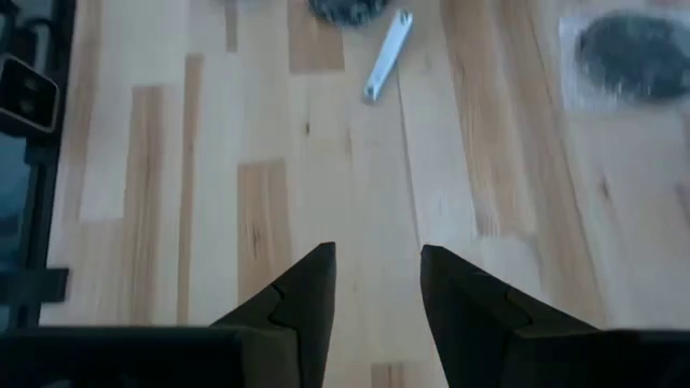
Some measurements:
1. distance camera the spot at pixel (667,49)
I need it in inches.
around 11.3 in
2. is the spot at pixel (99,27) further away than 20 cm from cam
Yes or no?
yes
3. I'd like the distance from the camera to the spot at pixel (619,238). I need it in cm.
around 25.6 cm
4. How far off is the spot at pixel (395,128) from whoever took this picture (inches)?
around 11.0 in
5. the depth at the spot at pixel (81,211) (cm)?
around 26.5 cm
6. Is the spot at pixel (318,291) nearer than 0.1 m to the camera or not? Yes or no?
yes
